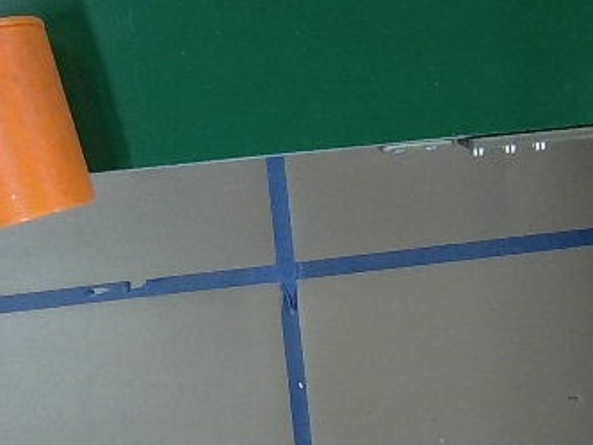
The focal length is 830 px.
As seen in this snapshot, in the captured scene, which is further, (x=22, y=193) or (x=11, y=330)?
(x=11, y=330)

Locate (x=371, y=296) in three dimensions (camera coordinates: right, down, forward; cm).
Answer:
(4.2, 4.2, 46.6)

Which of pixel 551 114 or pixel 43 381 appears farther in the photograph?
pixel 43 381

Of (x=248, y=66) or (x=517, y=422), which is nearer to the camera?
(x=248, y=66)

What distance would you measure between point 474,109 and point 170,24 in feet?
0.462

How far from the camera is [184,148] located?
1.229 ft

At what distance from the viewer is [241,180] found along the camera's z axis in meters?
0.450

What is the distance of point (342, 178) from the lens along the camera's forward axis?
1.483 ft

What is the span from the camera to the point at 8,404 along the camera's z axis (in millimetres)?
472

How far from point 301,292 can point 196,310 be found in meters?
0.060

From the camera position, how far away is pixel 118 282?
46.0 cm

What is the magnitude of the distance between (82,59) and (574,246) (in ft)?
0.921

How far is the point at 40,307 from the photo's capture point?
461 millimetres

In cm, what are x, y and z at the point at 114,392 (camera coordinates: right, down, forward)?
(-10.5, 9.8, 47.3)

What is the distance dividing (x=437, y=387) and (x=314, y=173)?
14.4cm

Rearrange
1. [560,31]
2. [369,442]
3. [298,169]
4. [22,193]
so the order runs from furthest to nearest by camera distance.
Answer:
[369,442], [298,169], [560,31], [22,193]

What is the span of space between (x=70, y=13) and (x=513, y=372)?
1.015 ft

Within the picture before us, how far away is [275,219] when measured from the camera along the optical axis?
1.494 ft

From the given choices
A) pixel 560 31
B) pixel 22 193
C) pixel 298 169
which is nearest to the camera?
pixel 22 193

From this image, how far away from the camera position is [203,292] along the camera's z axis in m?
0.463

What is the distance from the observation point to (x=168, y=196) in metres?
0.451

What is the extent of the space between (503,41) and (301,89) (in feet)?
0.300

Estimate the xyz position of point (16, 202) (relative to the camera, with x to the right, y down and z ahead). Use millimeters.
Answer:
(-119, -9, 349)
